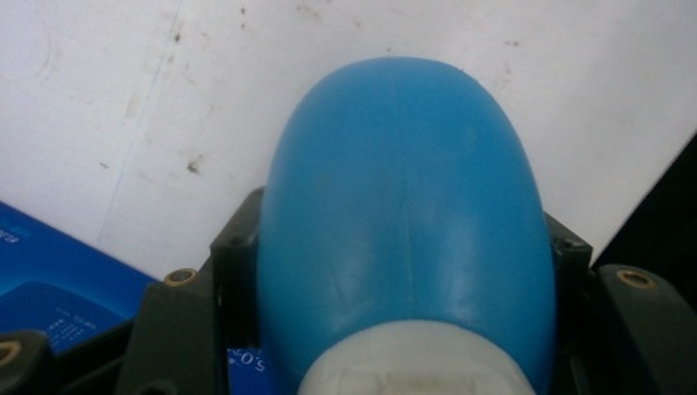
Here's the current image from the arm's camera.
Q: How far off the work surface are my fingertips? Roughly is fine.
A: approximately 11 cm
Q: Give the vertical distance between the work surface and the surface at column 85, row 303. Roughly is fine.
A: approximately 5 cm
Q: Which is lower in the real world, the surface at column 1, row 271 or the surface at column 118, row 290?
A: the surface at column 118, row 290
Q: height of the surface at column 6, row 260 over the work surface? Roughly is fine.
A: approximately 4 cm
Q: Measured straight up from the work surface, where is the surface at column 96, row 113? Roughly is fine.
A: approximately 0 cm
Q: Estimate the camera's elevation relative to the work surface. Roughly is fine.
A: approximately 22 cm
